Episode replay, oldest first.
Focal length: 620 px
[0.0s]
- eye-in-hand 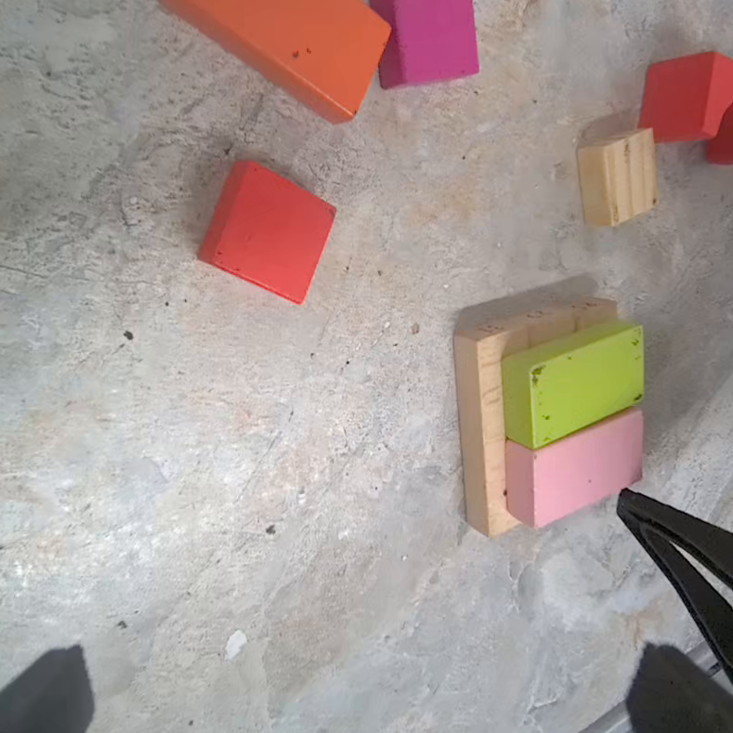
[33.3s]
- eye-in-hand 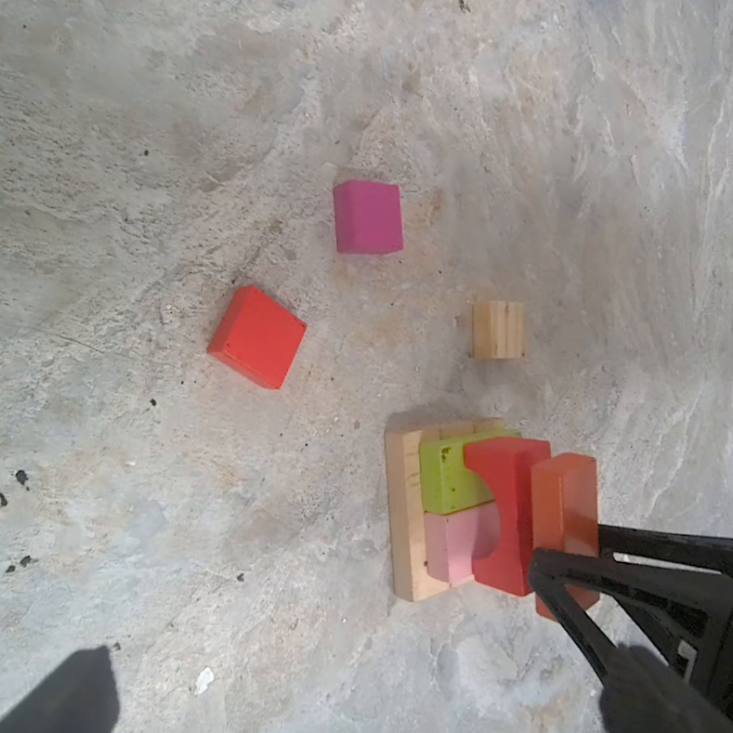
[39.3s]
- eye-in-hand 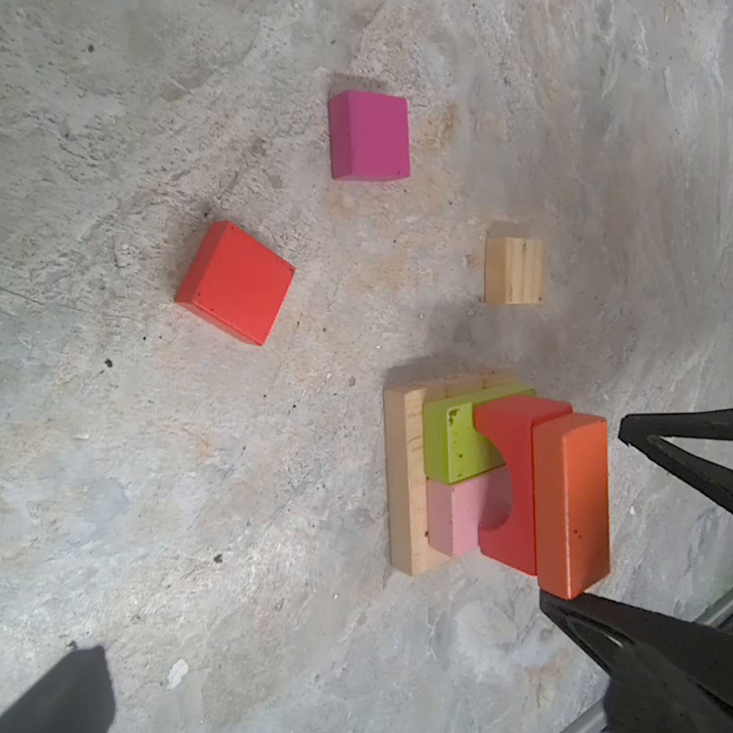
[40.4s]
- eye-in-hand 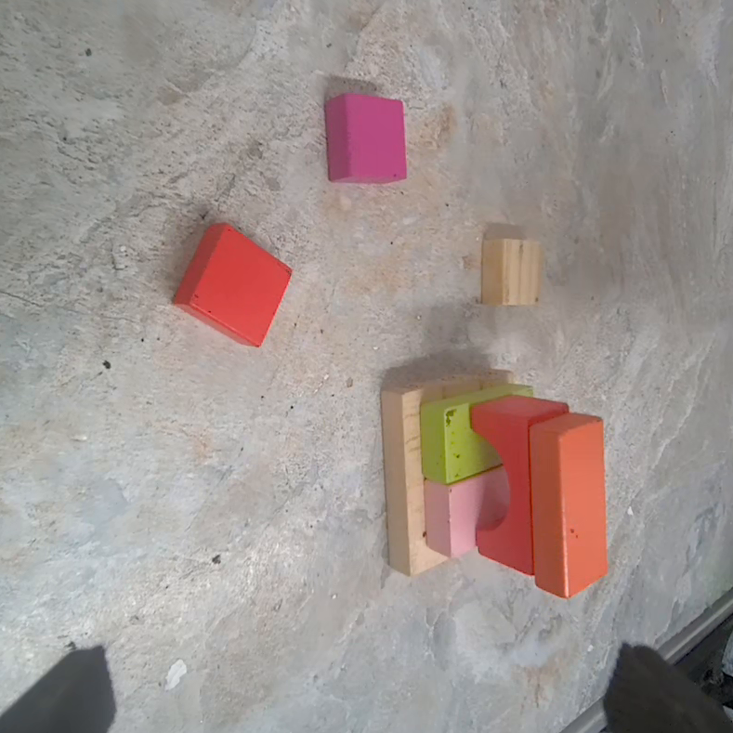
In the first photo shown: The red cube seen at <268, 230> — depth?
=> The red cube seen at <268, 230> appears at a camera distance of 7.0 inches.
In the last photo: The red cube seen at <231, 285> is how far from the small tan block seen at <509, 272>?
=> The segment joining the small tan block seen at <509, 272> and the red cube seen at <231, 285> has a length of 5.9 inches.
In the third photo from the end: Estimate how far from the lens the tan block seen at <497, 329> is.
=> In camera coordinates, the tan block seen at <497, 329> has a depth of 13.5 inches.
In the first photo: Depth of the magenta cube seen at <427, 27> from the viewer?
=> The camera's distance to the magenta cube seen at <427, 27> comes out to 7.6 inches.
